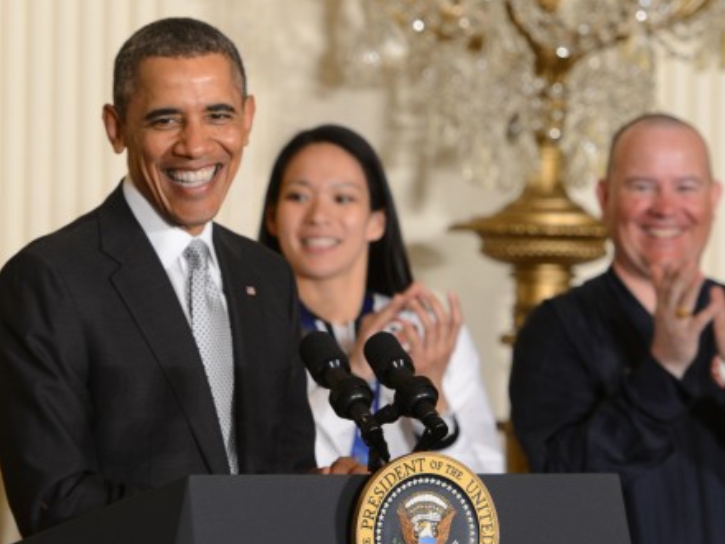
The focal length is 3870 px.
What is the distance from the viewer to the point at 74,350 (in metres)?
4.94

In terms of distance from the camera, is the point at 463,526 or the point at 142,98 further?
the point at 142,98

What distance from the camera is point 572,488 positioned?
449cm

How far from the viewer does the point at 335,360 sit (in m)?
4.62

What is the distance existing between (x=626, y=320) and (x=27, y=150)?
8.83 ft

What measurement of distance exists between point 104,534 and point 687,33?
5419 millimetres

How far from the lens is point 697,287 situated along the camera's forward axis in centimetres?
684

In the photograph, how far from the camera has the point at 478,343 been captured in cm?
1063

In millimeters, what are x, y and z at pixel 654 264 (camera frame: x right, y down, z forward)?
(550, -14, 7277)

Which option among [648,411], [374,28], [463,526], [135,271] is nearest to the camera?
[463,526]

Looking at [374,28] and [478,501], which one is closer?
[478,501]

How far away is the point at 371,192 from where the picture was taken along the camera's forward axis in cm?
814

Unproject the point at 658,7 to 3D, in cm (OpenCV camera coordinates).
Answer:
(70, -62, 911)

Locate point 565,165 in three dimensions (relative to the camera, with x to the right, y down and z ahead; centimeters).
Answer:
(51, -27, 972)

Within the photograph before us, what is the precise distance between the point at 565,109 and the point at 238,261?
3.98m

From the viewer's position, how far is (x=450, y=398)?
311 inches

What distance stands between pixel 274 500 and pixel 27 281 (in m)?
0.88

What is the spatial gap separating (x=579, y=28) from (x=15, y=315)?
433 cm

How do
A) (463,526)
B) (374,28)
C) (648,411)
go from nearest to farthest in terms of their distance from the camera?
(463,526), (648,411), (374,28)

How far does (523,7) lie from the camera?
9124 millimetres

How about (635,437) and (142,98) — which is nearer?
(142,98)

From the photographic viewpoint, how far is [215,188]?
17.0 ft

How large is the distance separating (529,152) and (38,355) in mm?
4737
